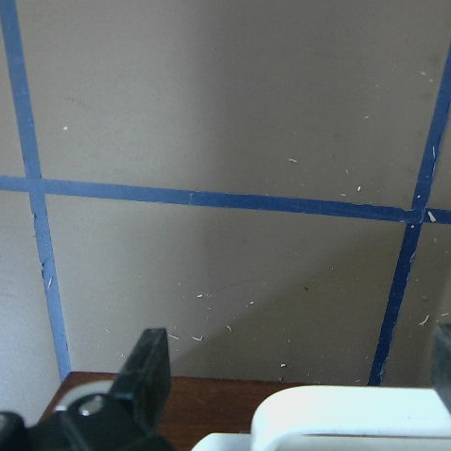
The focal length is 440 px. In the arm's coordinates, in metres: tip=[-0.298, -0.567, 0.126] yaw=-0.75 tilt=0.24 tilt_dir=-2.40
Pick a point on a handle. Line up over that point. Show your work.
Handle: at (356, 413)
Where the gripper would land: (295, 197)
Error right in the picture ≈ 0.026 m
Error up in the picture ≈ -0.060 m
Picture right, in the arm's axes = (cos(yaw), sin(yaw)) = (cos(-0.75), sin(-0.75)) = (0.732, -0.682)
Picture up, in the arm's axes = (-sin(yaw), cos(yaw)) = (0.682, 0.732)
Move = error right * picture right + error up * picture up = 0.026 * (0.732, -0.682) + (-0.060) * (0.682, 0.732) = (-0.022, -0.062) m
Goal = tip + move = (-0.298, -0.567) + (-0.022, -0.062) = (-0.320, -0.629) m
Distance to move = sqrt((-0.022)^2 + (-0.062)^2) = 0.066 m
Lined up before the move (within 0.02 m)? 0.066 >= 0.02, so no
